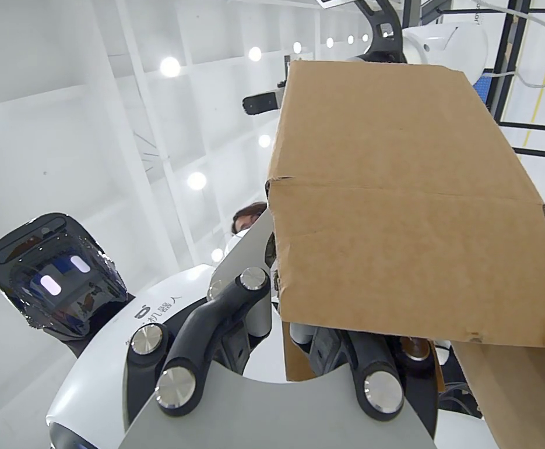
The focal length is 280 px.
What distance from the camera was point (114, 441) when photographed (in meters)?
0.28

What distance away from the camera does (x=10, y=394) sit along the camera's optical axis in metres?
3.25

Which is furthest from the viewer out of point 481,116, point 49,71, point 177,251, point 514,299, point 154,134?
point 177,251

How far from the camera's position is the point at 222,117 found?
14.423 ft

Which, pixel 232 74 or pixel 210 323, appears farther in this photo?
pixel 232 74

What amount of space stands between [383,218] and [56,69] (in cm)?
390.1

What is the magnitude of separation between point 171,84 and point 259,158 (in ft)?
6.68

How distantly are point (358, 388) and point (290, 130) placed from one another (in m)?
0.07

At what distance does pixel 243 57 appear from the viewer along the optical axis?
438.8 cm

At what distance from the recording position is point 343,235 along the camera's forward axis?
7.0 centimetres

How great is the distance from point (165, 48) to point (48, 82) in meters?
1.40

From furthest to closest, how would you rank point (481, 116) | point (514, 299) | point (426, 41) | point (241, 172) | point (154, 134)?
point (241, 172) → point (154, 134) → point (426, 41) → point (481, 116) → point (514, 299)

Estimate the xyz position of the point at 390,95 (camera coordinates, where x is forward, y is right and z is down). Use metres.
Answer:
(0.098, 0.042, -0.047)

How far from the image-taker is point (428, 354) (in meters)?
0.07

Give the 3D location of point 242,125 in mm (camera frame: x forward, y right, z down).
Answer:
(4736, -604, -1658)

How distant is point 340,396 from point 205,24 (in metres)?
4.83

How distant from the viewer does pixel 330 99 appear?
9.7cm

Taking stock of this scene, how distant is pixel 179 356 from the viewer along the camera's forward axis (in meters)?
0.07

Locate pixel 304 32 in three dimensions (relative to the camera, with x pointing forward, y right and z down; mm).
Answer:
(5144, 547, -3767)

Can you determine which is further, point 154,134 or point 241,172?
point 241,172

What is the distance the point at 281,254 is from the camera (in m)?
0.07

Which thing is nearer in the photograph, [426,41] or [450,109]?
[450,109]
